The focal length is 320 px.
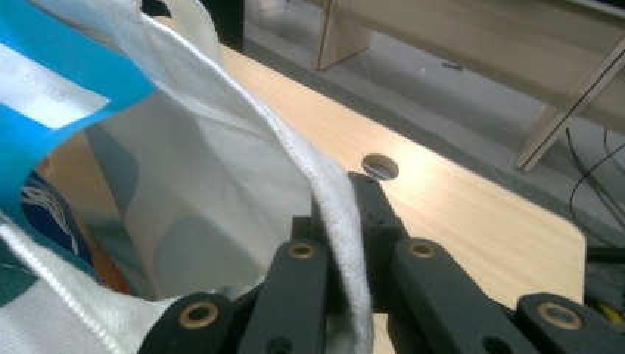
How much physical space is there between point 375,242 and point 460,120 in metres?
1.910

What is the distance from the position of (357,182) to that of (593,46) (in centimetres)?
156.4

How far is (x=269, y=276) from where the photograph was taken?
62mm

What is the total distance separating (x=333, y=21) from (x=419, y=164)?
5.118ft

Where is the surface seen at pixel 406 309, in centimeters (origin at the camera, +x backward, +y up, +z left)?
(-6.5, -2.7, -1.9)

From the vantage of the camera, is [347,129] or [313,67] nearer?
[347,129]

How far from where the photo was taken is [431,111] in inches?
70.57

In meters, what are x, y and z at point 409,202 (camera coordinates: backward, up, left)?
(-0.385, -0.031, -0.117)

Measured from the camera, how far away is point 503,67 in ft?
4.558

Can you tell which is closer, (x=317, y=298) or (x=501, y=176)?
(x=317, y=298)

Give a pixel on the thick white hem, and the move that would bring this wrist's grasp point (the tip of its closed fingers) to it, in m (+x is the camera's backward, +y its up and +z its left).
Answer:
[325,183], offset (0.030, 0.005, 0.005)

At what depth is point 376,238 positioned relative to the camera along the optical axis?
7.4cm

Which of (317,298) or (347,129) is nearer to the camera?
(317,298)

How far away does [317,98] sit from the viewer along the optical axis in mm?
514

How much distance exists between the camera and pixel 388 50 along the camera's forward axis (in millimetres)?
2235

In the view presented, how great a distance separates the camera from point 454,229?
367 mm

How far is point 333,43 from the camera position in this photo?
6.132ft

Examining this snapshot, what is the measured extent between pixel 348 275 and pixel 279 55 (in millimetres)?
2078
